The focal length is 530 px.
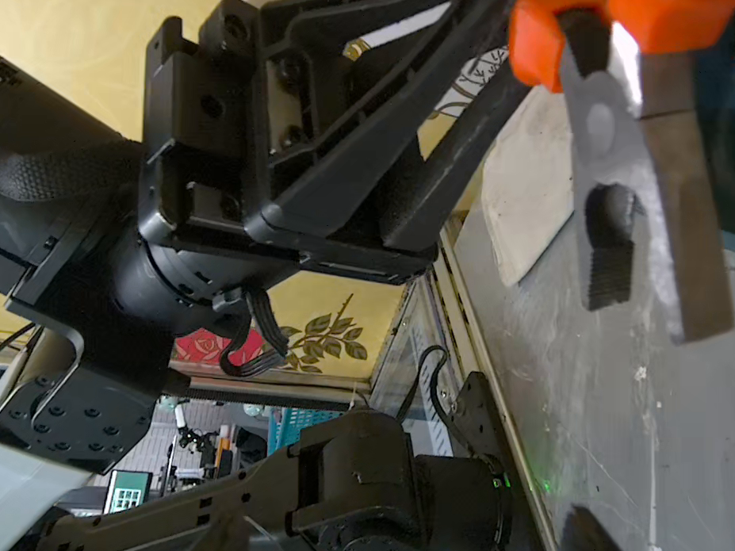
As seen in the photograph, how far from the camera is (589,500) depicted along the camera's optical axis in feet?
1.03

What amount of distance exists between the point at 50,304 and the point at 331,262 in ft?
0.34

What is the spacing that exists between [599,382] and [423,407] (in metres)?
0.25

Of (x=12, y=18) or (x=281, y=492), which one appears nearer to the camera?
(x=281, y=492)

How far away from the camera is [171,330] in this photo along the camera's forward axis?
219mm

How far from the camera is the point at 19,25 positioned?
471 mm

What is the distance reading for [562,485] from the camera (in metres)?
0.34

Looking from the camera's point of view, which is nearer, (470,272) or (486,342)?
(486,342)

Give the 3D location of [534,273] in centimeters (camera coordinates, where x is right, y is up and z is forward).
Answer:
(12.7, 0.3, 39.8)

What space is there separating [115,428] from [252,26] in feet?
0.53

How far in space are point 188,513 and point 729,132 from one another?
14.39 inches

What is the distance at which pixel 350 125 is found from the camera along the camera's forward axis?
13.2 cm

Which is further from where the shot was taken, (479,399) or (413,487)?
(479,399)

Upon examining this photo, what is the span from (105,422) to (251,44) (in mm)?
154

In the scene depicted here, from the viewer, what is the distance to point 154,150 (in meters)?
0.14

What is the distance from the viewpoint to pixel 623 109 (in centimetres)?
8.6

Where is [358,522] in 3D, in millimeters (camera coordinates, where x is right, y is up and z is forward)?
(-4, -137, 334)

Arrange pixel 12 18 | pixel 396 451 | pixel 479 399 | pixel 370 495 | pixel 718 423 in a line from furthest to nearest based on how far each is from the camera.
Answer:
1. pixel 12 18
2. pixel 479 399
3. pixel 396 451
4. pixel 370 495
5. pixel 718 423

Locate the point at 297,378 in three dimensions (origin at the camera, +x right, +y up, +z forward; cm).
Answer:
(-9.3, -13.1, 76.2)

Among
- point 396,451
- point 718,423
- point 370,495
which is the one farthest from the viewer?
point 396,451

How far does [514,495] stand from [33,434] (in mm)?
285

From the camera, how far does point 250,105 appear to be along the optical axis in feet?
0.47

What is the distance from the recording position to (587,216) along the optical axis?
0.326 ft
